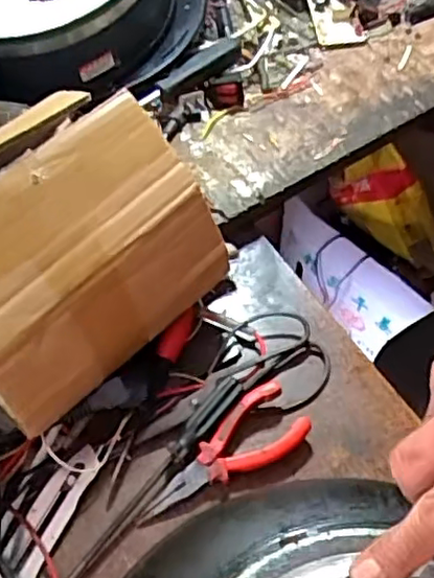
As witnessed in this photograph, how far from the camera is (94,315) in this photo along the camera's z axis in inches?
18.05

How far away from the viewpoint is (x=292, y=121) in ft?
2.254

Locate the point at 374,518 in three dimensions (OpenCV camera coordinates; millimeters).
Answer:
(87, 128, 370)

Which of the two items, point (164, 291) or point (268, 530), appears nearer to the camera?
point (268, 530)

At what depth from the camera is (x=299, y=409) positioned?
540 millimetres

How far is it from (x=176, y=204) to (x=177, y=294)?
0.068 m

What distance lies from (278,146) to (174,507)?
35.9 cm

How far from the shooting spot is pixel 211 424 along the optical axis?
50.8 cm

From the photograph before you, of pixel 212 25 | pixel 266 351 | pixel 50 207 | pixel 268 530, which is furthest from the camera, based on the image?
pixel 212 25

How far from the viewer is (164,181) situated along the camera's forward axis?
477 mm

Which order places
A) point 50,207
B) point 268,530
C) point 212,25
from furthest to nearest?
point 212,25
point 50,207
point 268,530

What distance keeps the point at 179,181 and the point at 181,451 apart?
0.653 ft

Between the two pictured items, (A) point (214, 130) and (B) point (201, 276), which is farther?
(A) point (214, 130)

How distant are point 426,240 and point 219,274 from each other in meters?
0.941

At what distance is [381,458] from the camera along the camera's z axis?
1.712 ft

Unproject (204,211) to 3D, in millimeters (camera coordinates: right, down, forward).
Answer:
(-10, -57, 499)

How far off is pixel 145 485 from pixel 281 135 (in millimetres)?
368

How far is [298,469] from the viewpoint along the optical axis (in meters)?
0.507

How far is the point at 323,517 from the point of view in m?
0.375

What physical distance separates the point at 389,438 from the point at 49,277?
0.292 metres

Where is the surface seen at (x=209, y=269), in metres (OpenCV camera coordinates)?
(-0.006, -0.015, 0.518)

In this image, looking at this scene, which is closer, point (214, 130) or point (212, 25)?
point (214, 130)

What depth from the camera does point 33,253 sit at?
0.435m
